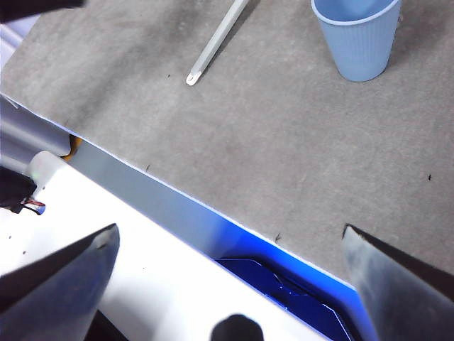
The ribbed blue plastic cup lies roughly 24.3cm from the fingertips.
